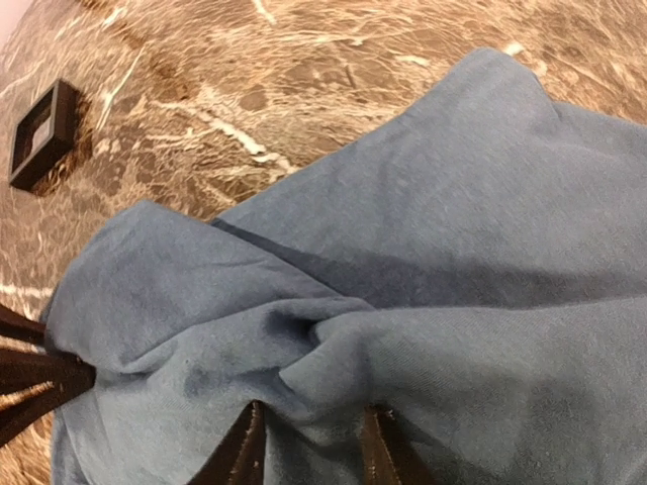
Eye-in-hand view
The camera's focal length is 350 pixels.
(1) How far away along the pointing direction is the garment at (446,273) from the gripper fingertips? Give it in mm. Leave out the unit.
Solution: 34
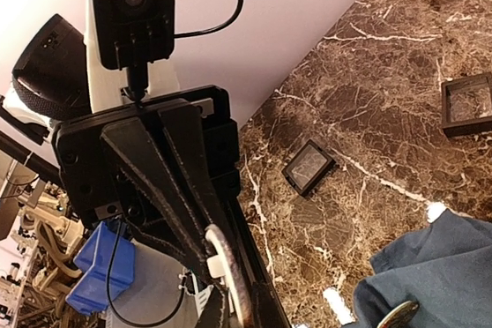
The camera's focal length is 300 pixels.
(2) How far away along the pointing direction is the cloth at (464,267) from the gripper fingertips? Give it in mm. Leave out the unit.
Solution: 46
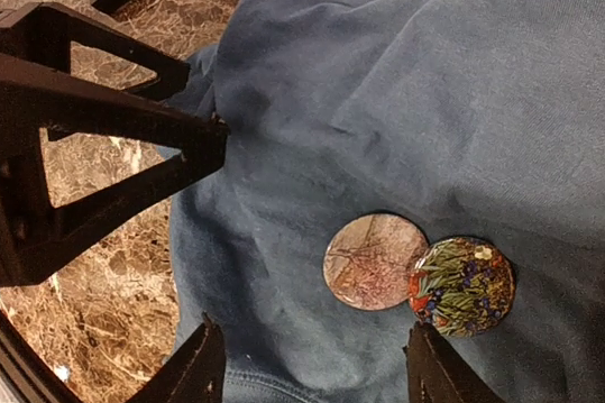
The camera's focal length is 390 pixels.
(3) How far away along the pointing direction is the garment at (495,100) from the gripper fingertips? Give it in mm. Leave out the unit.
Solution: 37
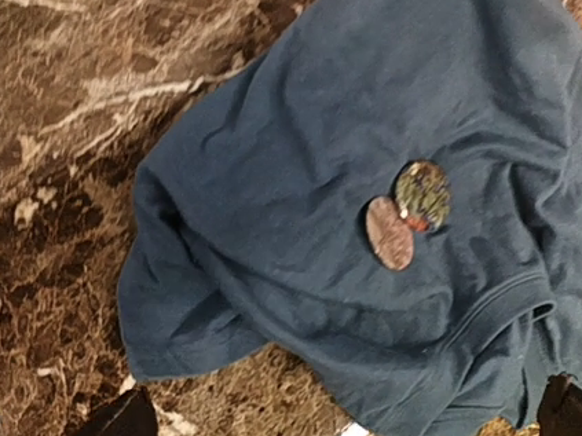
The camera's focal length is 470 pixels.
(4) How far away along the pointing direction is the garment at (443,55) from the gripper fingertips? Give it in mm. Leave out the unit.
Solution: 193
